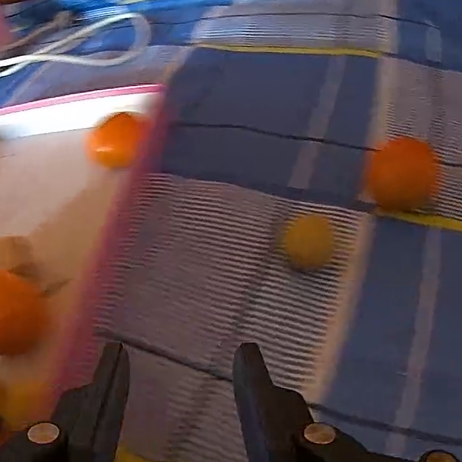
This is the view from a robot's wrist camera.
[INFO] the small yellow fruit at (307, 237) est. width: 2.4 cm
